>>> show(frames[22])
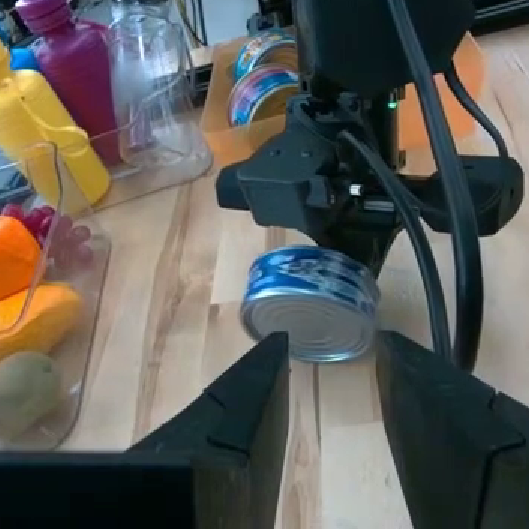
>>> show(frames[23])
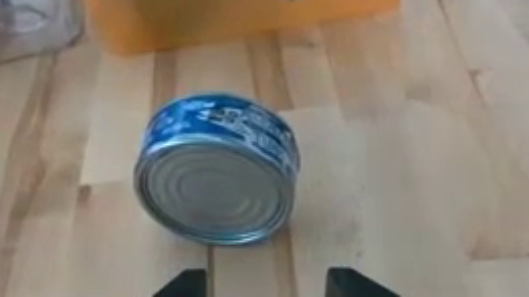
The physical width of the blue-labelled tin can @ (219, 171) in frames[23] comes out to 8.2 cm.
